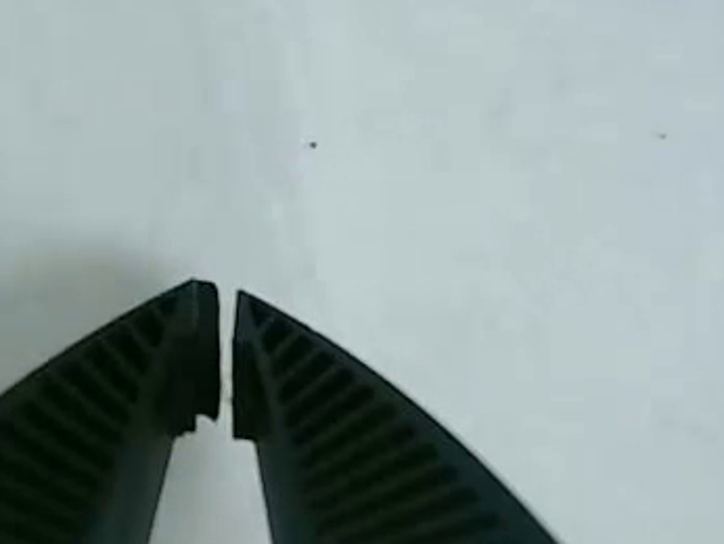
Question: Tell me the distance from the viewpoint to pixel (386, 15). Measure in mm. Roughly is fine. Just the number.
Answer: 138

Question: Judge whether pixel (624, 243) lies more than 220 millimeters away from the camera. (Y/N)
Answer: N

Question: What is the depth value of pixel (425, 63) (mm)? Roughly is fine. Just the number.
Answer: 140

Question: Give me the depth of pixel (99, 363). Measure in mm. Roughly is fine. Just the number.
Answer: 111

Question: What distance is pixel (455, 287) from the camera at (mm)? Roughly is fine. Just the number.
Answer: 142

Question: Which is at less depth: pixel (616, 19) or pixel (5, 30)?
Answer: pixel (5, 30)

